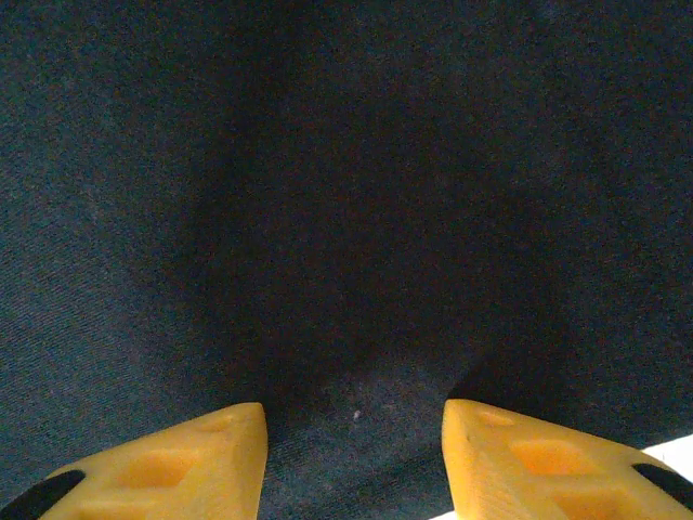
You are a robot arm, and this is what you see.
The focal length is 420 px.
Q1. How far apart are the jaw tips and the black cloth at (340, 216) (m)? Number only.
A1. 0.045

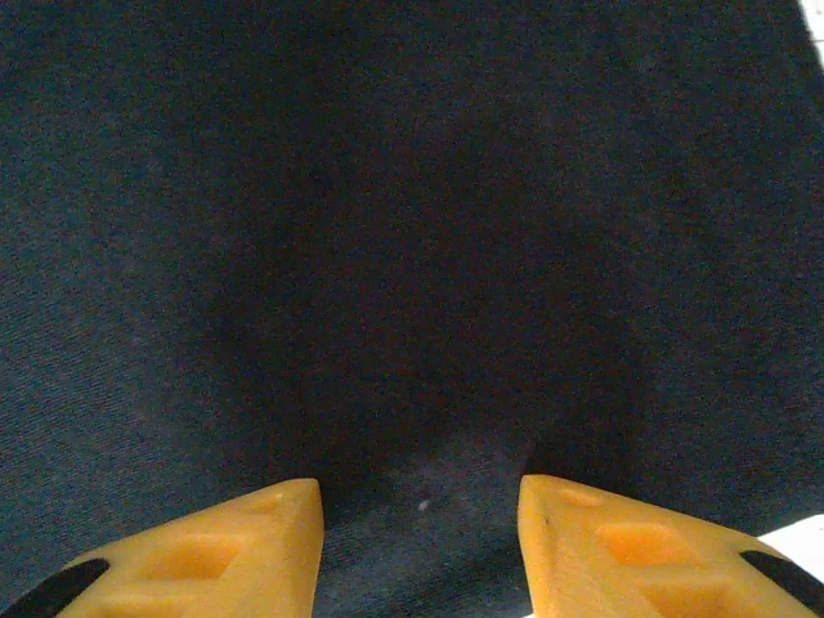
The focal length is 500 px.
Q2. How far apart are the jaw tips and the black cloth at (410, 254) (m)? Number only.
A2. 0.045

